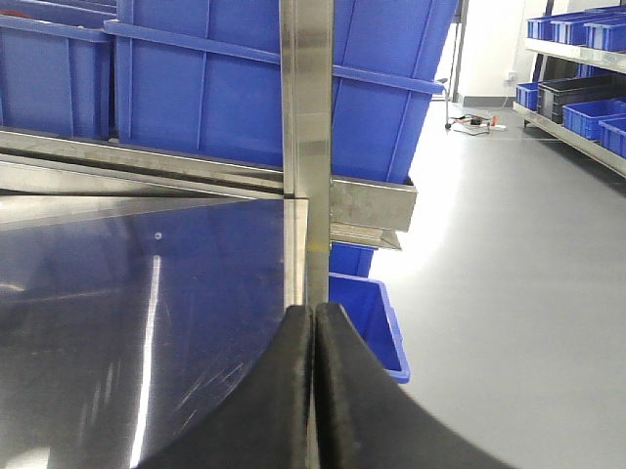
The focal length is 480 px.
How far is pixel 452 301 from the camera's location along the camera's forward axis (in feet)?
6.281

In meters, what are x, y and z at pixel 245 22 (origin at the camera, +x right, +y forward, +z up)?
(-0.092, 0.664, 0.267)

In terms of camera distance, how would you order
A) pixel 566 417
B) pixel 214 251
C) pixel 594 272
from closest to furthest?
pixel 214 251 < pixel 566 417 < pixel 594 272

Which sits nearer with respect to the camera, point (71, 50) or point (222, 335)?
point (222, 335)

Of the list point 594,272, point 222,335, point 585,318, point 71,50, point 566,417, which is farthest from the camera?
point 594,272

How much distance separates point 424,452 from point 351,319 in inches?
50.37

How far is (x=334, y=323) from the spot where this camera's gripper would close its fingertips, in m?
0.018

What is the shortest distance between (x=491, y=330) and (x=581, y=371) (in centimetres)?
29.9

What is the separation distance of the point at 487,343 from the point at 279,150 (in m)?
1.262

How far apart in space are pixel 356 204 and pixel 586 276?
5.805ft

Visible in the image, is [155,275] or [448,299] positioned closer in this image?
[155,275]

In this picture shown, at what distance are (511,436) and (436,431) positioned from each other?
1.460 meters

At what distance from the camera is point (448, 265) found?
2170mm

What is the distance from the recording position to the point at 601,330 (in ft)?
5.713

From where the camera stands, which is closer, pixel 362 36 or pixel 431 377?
pixel 362 36

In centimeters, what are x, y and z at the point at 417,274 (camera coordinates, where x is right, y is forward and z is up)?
(45.0, 210.0, -24.3)

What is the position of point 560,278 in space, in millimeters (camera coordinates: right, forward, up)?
(1046, 2066, -258)

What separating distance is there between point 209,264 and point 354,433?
0.433 m

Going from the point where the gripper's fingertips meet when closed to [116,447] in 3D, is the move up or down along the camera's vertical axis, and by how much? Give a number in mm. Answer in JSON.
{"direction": "down", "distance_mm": 102}

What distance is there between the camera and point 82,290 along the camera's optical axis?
434mm

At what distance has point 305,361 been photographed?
0.296 ft

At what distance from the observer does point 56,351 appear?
35.7cm

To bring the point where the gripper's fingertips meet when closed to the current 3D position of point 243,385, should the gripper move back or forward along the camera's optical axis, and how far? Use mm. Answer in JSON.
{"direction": "back", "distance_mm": 41}

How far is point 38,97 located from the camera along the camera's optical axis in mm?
703

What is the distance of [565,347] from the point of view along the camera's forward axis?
165.8 centimetres

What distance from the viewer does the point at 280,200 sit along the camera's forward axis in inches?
25.72

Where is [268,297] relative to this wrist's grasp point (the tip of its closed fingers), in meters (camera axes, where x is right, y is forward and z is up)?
(-0.040, 0.311, -0.041)
